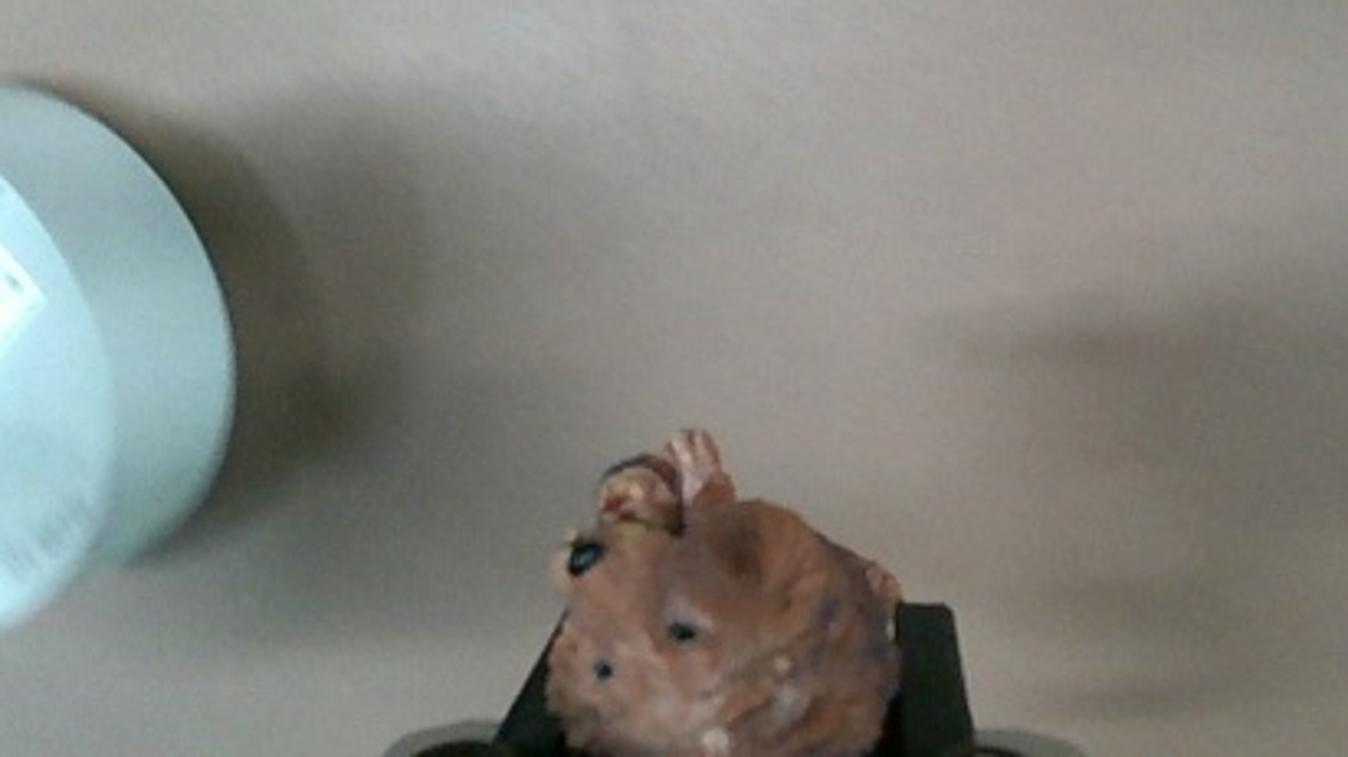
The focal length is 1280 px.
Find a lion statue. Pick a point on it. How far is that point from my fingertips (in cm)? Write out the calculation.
Where the fingertips would meet: at (756, 727), depth ≈ 16.4 cm
Lion statue: at (723, 666), depth ≈ 11.2 cm
Ahead = object depth − fingertip depth = 11.2 − 16.4 = -5.2 cm
Right of the fingertips ≈ 0.0 cm
Down from the fingertips ≈ -2.5 cm
Distance = √(ahead² + right² + down²) = √((-5.2)² + 0.0² + (-2.5)²) = 5.8 cm
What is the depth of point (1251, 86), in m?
0.228
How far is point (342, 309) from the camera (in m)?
0.276
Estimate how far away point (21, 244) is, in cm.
25.1
